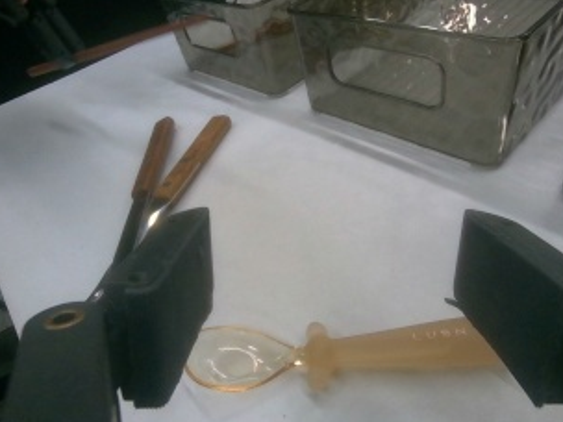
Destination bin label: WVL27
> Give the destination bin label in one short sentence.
The destination bin label is WVL27.
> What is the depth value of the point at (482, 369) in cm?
15.3 centimetres.
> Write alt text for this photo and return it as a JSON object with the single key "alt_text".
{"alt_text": "A gripper's dark fingers above a white surface with a tan-handled spoon, two brown-handled utensils and smoky see-through baskets."}
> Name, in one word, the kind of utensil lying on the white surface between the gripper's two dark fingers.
Spoon
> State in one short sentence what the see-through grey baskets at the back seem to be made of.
They seem to be made of clear tinted plastic.
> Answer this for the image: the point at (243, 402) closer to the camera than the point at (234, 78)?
Yes.
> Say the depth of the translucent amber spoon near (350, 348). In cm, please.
16.0 centimetres.
